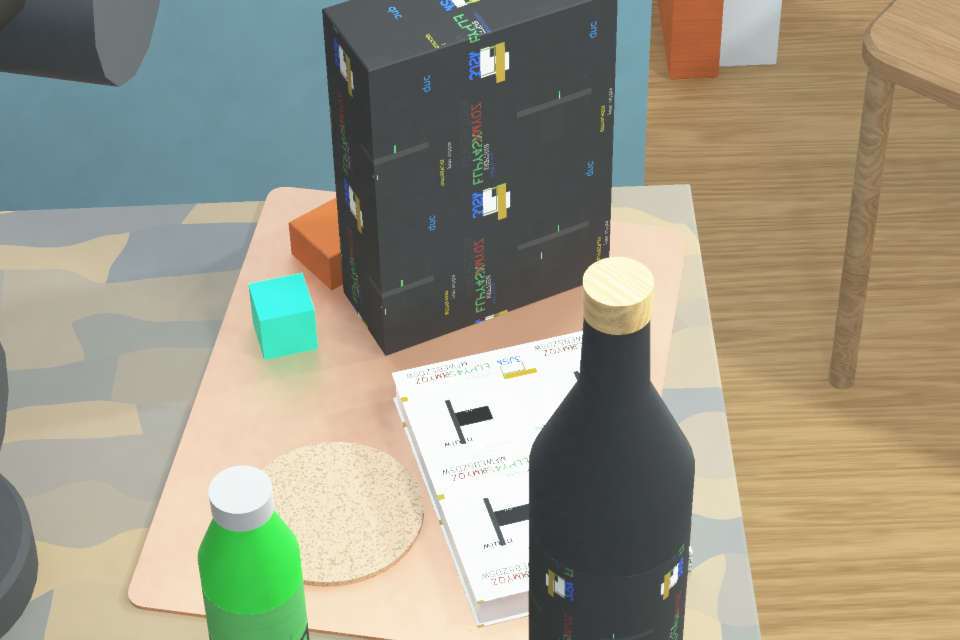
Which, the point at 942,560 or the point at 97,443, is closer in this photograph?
the point at 97,443

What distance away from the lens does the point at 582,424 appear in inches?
41.73

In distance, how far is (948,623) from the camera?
7.735 ft

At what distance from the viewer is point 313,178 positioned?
1.934m

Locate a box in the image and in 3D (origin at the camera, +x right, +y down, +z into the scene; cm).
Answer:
(468,155), at (-0.6, -9.1, 133.2)

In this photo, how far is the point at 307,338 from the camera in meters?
1.406

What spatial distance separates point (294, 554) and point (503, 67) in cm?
30.4

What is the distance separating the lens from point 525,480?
1310 millimetres

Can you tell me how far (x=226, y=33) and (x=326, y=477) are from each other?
0.587 meters

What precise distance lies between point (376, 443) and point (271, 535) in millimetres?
222

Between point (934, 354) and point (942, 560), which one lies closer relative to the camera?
point (942, 560)

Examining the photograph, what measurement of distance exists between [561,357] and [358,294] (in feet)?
0.428

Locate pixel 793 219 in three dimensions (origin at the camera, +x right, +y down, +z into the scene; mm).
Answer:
(361, -116, 2775)

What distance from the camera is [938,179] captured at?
2.820 metres

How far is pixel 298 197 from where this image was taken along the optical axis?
4.951 feet

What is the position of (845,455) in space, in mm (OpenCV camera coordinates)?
(382, 142, 2516)

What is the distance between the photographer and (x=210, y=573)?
1153mm
